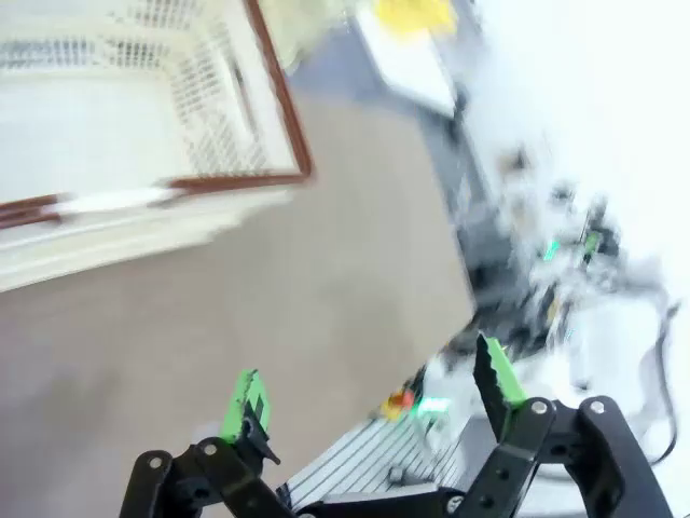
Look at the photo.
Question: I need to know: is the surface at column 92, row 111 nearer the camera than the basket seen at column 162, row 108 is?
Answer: yes

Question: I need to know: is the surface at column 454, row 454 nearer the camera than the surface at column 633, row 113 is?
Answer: yes

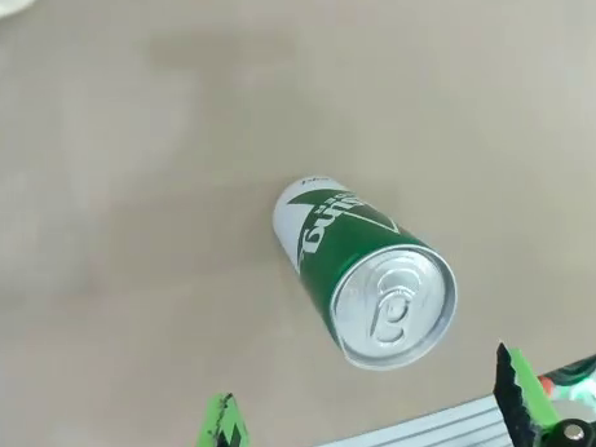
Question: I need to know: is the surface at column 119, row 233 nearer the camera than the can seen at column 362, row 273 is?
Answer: no

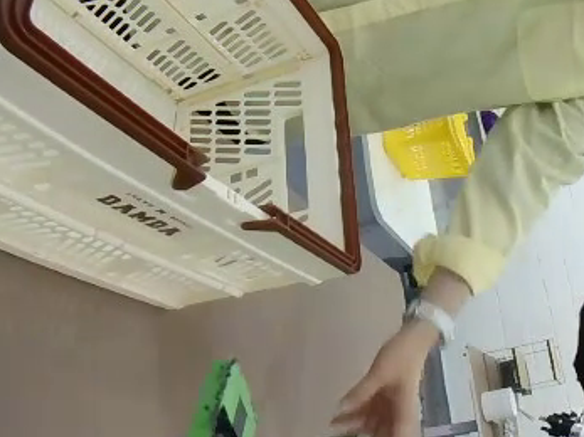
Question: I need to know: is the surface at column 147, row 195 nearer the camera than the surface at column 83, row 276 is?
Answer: yes

